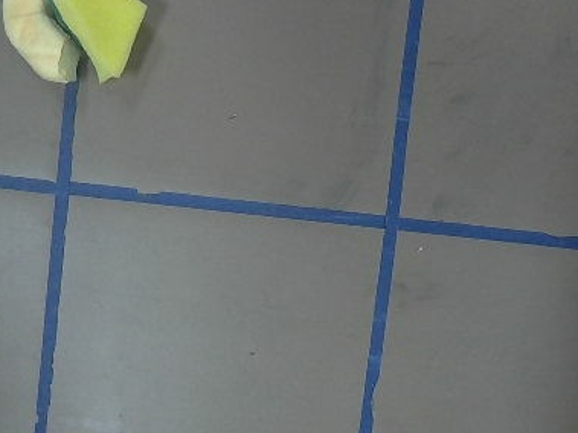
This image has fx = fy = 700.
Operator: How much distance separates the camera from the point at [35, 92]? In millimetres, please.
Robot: 530
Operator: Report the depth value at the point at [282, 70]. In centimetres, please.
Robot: 52.6
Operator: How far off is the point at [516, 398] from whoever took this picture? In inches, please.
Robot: 20.8
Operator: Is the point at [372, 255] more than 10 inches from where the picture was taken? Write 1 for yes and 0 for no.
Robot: 1
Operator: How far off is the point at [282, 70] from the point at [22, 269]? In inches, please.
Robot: 9.6
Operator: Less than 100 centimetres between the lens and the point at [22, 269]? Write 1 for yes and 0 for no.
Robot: 1
